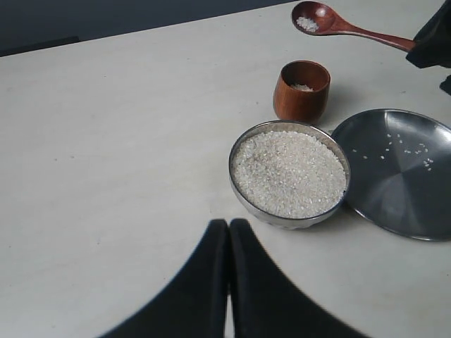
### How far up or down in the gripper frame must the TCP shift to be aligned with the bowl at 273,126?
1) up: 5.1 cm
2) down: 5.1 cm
2) down: 5.1 cm

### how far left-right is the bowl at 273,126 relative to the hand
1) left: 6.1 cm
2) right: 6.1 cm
2) right: 6.1 cm

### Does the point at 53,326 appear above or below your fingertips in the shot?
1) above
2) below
2) below

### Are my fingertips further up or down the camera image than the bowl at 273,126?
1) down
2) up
1) down

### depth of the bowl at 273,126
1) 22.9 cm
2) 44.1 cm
2) 44.1 cm

